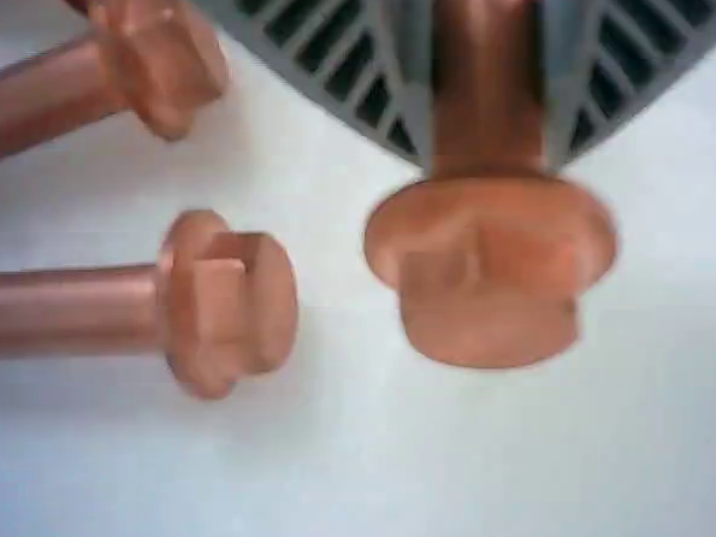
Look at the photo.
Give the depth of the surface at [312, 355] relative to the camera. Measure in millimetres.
155 mm.
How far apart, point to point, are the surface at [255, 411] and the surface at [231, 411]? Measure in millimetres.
7 mm.
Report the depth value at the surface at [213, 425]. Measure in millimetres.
163 mm.
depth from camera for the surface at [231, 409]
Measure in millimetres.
161 mm.
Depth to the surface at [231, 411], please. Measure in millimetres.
161 mm.
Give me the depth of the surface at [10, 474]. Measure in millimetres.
167 mm.
